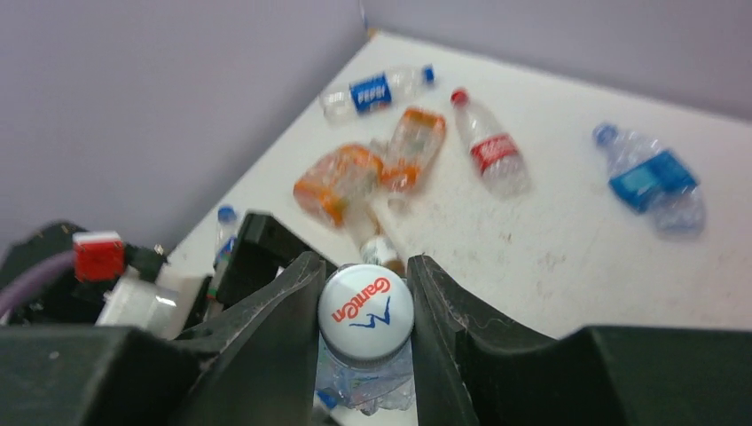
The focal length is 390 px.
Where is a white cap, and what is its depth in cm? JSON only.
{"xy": [366, 315], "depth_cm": 12.0}
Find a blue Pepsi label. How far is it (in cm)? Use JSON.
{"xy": [372, 95], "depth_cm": 75.8}
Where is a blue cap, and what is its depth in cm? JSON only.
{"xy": [607, 130], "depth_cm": 59.8}
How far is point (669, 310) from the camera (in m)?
0.48
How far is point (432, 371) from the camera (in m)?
0.09
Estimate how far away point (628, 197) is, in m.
0.55
